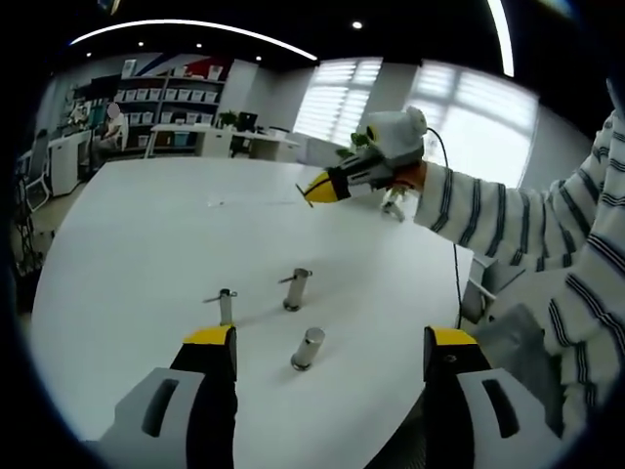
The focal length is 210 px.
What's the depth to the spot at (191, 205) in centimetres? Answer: 43.3 cm
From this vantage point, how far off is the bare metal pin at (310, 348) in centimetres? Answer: 18.4 cm
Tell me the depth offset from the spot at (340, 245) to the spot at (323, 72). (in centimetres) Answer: 272.0 cm
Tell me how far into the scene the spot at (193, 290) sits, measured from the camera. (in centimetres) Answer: 24.3 cm
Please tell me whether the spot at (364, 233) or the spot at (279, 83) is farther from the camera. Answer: the spot at (279, 83)
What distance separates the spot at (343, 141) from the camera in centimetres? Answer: 313.1 cm
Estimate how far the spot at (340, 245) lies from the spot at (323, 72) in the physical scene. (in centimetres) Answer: 435.8 cm
